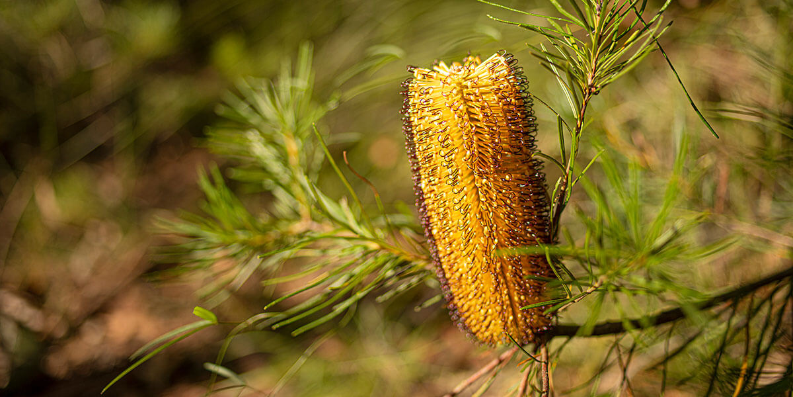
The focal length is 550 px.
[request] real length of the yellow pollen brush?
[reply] 12.0 centimeters.
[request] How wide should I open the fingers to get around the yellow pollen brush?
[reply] 5.5 centimeters.
